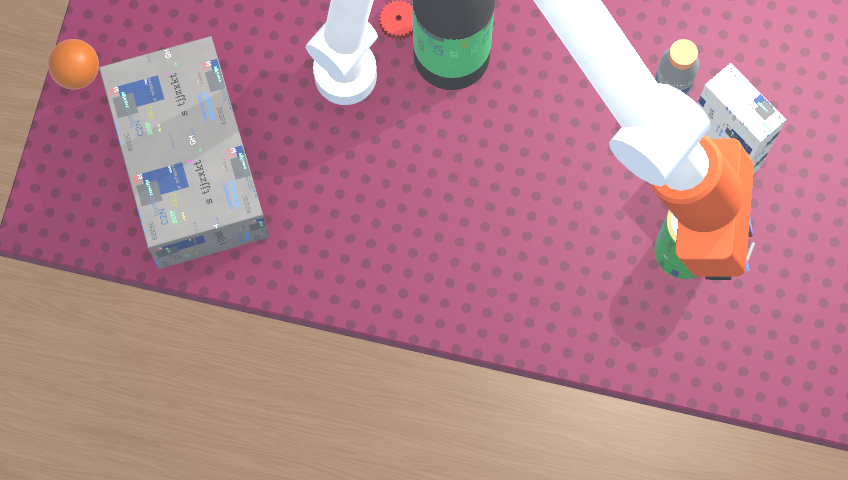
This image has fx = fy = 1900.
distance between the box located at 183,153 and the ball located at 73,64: 0.18m
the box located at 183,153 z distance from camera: 2.05m
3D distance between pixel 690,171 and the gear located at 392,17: 0.74m
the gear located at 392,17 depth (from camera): 2.17m
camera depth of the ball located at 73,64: 2.11m
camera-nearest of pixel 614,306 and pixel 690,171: pixel 690,171
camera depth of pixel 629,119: 1.45m
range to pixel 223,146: 2.05m
